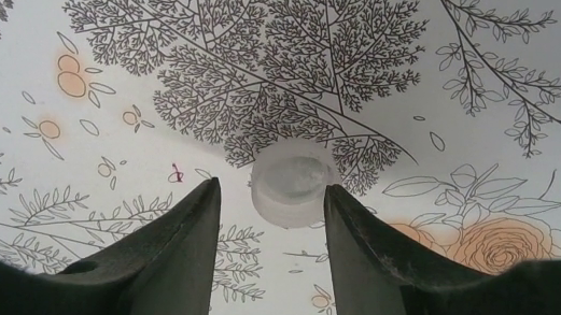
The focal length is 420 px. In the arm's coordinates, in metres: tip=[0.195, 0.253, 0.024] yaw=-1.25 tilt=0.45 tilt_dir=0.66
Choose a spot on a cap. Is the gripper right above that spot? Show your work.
Cap: at (294, 184)
Going straight down, the gripper lands at: (278, 169)
Gap right in the image ≈ 0.006 m
Gap up in the image ≈ -0.006 m
Image right, in the arm's axes = (cos(yaw), sin(yaw)) = (cos(-1.25), sin(-1.25)) = (0.315, -0.949)
Image up, in the arm's axes = (-sin(yaw), cos(yaw)) = (0.949, 0.315)
Move = gap right × image right + gap up × image up = 0.006 × (0.315, -0.949) + (-0.006) × (0.949, 0.315) = (-0.004, -0.008) m
Goal = tip + move = (0.195, 0.253) + (-0.004, -0.008) = (0.191, 0.245) m
Length of the move = √((-0.004)² + (-0.008)²) = 0.009 m
Lined up (within 0.02 m)? 0.009 < 0.02, so yes
